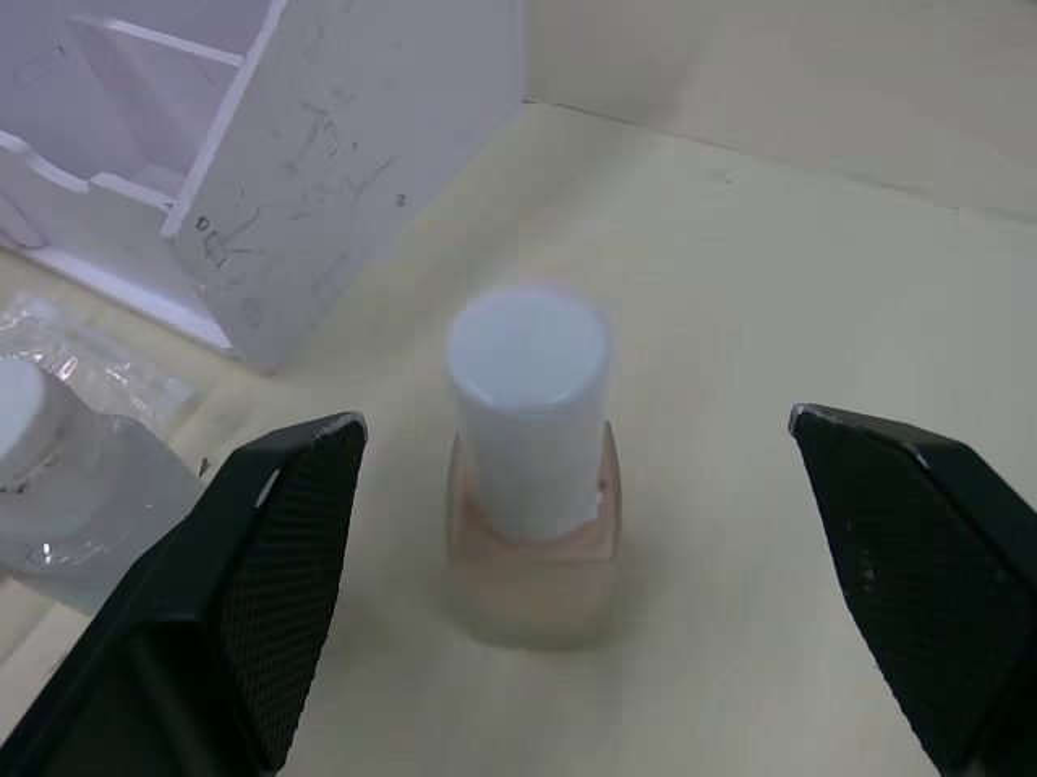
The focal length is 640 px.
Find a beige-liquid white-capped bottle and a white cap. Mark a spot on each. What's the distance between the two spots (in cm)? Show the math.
Beige-liquid white-capped bottle: pixel (535, 501), depth ≈ 10.6 cm
White cap: pixel (527, 352), depth ≈ 9.0 cm
Gap in the image plane ≈ 2.4 cm
Depth gap = 10.6 - 9.0 = 1.6 cm
Total distance = sqrt(gap in the image plane^2 + depth gap^2) = sqrt(2.4^2 + 1.6^2) = 2.9 cm
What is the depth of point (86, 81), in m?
0.23
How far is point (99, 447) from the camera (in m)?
0.10
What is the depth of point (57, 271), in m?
0.24
